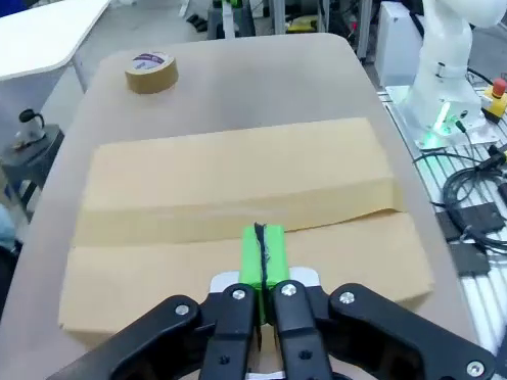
1. Given that the tape roll won't move, must the box at (239, 201) go left or right to reach it?
Left.
2. Is the tape roll too wide to fit in the gripper, which opens to 21cm?
No.
3. With respect to the image's vertical axis, is the tape roll displaced down or up from the box at (239, 201)?
Up.
4. Does moving the box at (239, 201) to where the tape roll is mean moving it farther from the camera or closer to the camera?
Farther.
